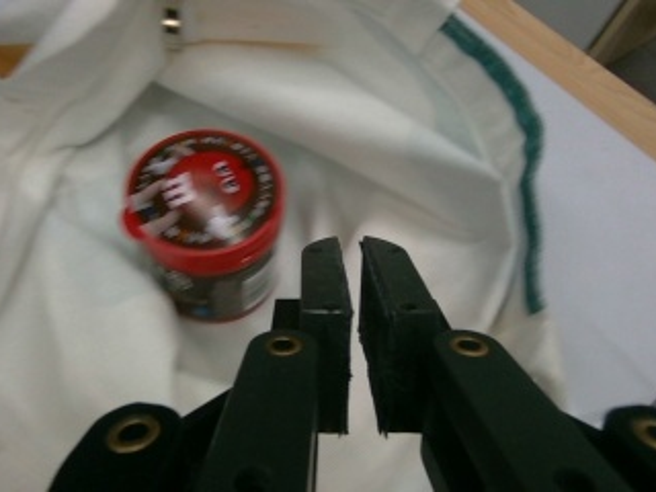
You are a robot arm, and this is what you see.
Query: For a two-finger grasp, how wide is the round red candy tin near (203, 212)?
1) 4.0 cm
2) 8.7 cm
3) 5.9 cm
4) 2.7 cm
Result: 3) 5.9 cm
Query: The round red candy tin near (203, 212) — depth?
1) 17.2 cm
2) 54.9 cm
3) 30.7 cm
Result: 1) 17.2 cm
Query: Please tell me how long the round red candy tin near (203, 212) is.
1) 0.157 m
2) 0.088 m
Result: 2) 0.088 m
